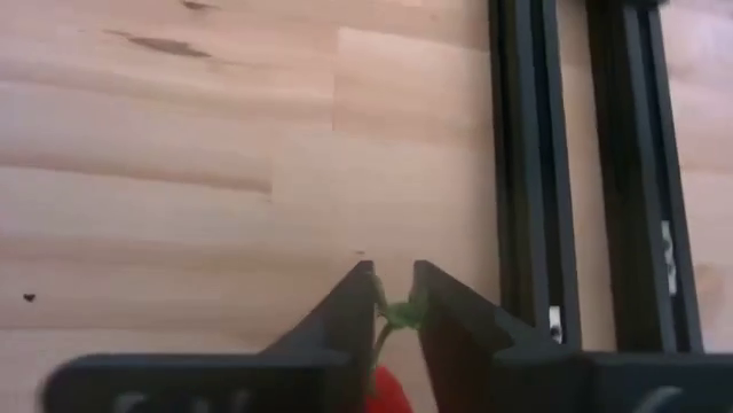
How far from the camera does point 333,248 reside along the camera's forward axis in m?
0.139

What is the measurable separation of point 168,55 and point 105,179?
52 millimetres

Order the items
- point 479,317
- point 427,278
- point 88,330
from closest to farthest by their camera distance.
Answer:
point 479,317, point 427,278, point 88,330

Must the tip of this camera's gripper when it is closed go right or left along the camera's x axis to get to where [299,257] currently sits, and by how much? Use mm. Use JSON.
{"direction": "left", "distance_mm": 34}

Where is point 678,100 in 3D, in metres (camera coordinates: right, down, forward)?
(0.162, -0.055, 0.188)

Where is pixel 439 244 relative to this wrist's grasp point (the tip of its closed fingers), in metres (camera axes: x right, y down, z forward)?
(0.020, -0.004, 0.040)

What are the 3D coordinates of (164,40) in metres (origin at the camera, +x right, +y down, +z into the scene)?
(-0.076, -0.064, 0.140)

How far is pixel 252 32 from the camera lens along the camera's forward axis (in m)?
0.149

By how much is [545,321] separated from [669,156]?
9.4 cm

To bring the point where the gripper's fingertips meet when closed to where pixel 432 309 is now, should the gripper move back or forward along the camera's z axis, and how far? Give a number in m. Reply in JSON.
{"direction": "back", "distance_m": 0.023}

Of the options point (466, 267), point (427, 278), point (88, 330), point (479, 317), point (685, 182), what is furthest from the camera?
point (685, 182)

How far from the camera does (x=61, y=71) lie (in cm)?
13.0

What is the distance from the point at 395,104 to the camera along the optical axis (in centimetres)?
15.7

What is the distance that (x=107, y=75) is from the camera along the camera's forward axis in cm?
13.3

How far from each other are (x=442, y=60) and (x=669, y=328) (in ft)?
0.465

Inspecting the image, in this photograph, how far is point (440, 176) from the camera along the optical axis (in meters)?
0.155

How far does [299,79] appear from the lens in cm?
15.0

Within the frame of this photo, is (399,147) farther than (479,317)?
Yes

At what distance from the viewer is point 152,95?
0.135 metres

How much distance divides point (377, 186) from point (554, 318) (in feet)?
0.267

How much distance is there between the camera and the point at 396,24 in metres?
0.165

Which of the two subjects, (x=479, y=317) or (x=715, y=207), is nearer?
(x=479, y=317)

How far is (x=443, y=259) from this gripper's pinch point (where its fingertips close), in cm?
4.5

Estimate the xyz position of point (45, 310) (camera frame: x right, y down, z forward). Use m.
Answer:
(-0.100, 0.032, 0.115)

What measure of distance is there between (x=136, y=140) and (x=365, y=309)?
0.108 m

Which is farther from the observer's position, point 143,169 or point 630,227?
point 630,227
